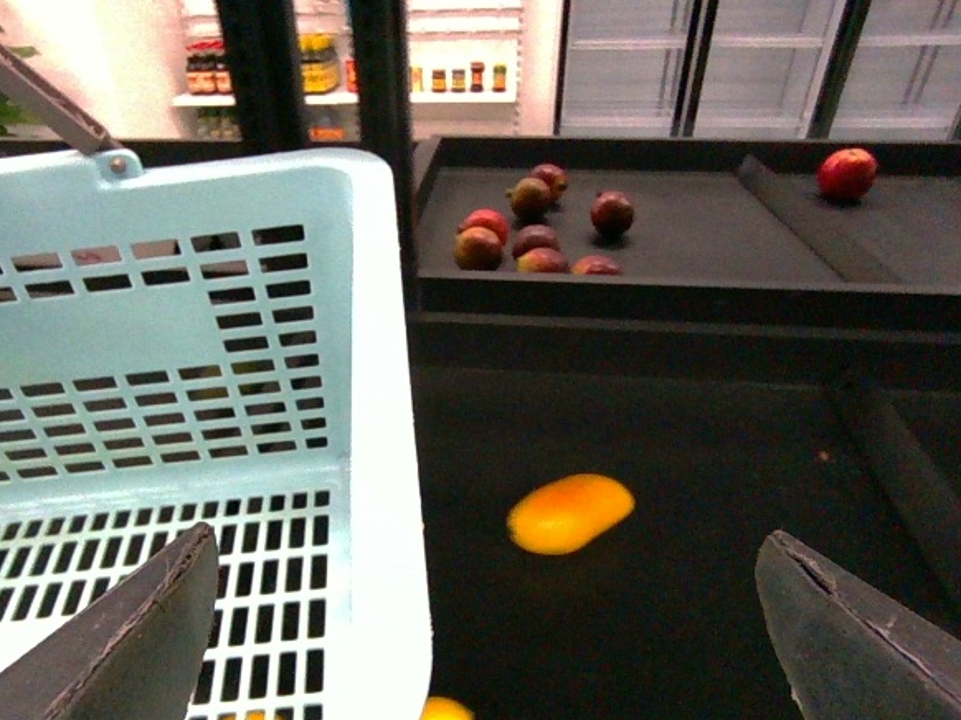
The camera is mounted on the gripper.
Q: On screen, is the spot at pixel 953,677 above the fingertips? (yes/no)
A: No.
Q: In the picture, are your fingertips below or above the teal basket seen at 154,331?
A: In the picture, the fingertips are below the teal basket seen at 154,331.
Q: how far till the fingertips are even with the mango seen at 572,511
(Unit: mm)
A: It's 342 millimeters.
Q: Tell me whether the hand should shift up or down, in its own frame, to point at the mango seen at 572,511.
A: To aim directly at the mango seen at 572,511, the end effector must shift, in its own frame, down.
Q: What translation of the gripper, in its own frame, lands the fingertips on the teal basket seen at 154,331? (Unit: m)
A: Move the gripper 0.154 meters left, 0.068 meters down and 0.238 meters forward.
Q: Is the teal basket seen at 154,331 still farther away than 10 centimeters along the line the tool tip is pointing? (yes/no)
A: Yes
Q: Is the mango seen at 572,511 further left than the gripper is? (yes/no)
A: No
